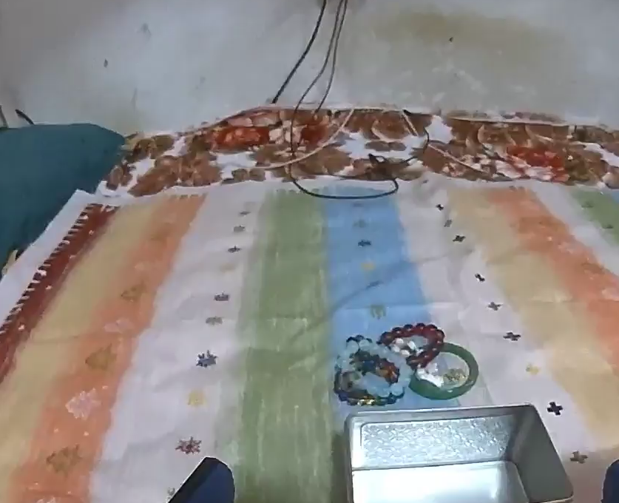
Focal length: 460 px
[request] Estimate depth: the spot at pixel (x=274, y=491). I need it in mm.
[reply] Close to 308 millimeters.
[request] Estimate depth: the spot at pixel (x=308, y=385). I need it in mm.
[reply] Around 415 millimeters.
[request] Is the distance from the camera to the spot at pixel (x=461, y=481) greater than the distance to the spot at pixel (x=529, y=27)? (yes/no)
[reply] no
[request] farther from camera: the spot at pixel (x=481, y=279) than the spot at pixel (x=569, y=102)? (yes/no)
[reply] no
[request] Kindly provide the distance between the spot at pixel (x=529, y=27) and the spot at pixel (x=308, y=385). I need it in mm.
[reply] 1049 millimeters
